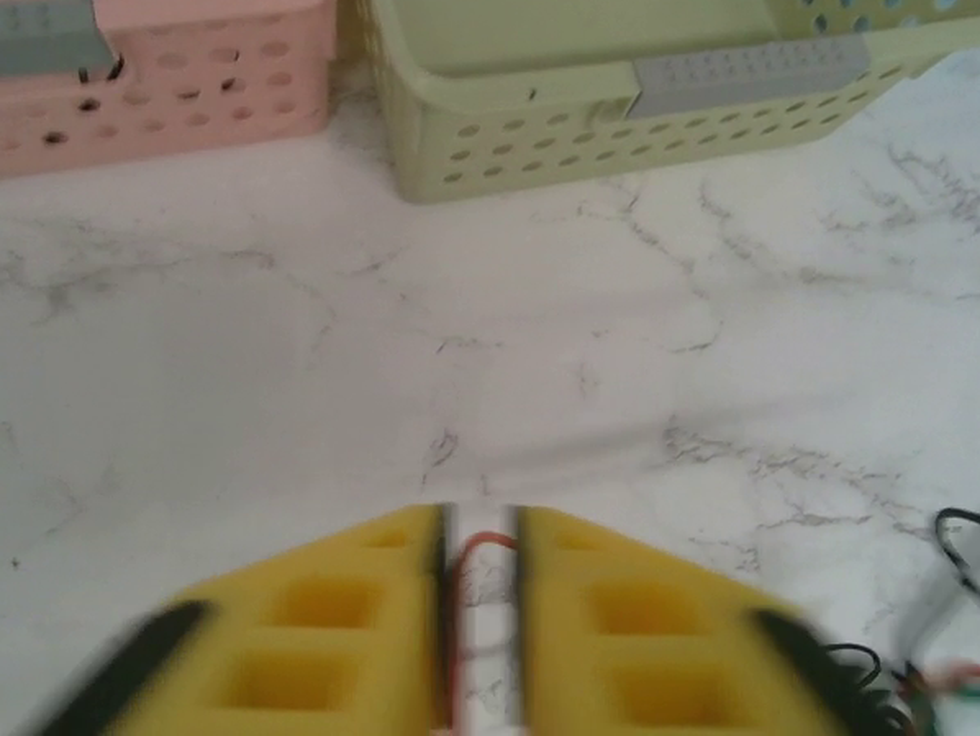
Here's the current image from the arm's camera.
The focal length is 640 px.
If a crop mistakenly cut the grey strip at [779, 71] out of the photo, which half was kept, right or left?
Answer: left
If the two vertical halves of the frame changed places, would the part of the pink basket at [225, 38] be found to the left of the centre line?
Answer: no
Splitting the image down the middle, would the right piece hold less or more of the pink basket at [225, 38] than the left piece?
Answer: less
